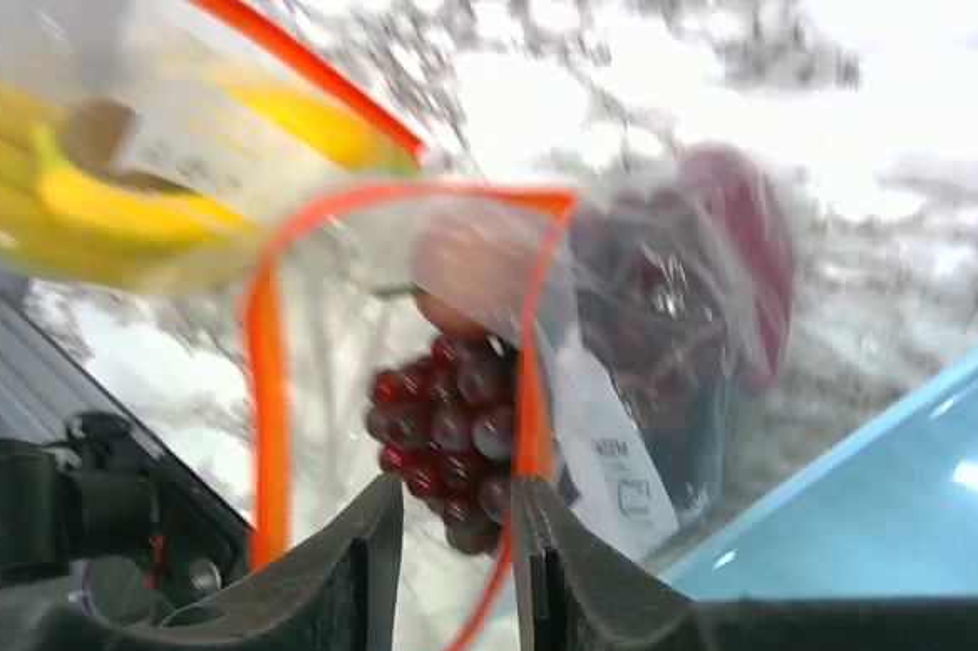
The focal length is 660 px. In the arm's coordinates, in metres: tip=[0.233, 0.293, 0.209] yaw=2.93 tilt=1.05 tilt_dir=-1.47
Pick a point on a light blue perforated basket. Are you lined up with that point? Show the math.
Light blue perforated basket: pixel (906, 509)
Spot straight below the gripper: (657, 473)
Error right in the picture ≈ 0.104 m
Error up in the picture ≈ -0.017 m
Picture right, in the arm's axes = (cos(yaw), sin(yaw)) = (cos(2.93), sin(2.93)) = (-0.978, 0.210)
Picture up, in the arm's axes = (-sin(yaw), cos(yaw)) = (-0.210, -0.978)
Move = error right * picture right + error up * picture up = 0.104 * (-0.978, 0.210) + (-0.017) * (-0.210, -0.978) = (-0.098, 0.038) m
New position = tip + move = (0.233, 0.293) + (-0.098, 0.038) = (0.135, 0.331) m
Length of the move = sqrt((-0.098)^2 + 0.038^2) = 0.105 m
Lined up (within 0.02 m)? 0.105 >= 0.02, so no
